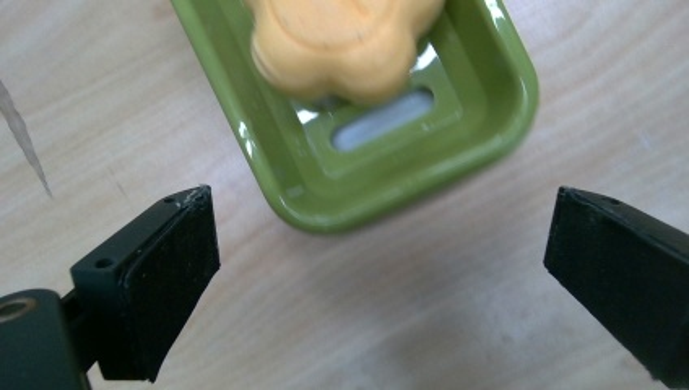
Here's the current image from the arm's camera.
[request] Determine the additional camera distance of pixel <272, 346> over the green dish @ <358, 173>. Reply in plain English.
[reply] The offset in depth of pixel <272, 346> relative to the green dish @ <358, 173> is 23 mm.
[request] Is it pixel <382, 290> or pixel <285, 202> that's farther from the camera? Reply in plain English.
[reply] Looking at pixel <382, 290> and pixel <285, 202>, the one further back is pixel <382, 290>.
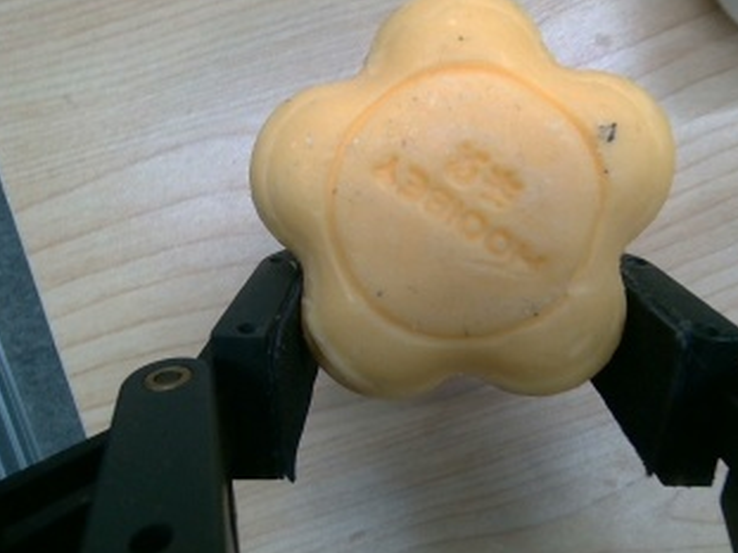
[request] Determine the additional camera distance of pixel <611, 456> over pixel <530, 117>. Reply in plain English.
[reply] The offset in depth of pixel <611, 456> relative to pixel <530, 117> is 65 mm.
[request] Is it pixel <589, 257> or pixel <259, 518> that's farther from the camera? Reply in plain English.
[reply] Looking at pixel <589, 257> and pixel <259, 518>, the one further back is pixel <259, 518>.
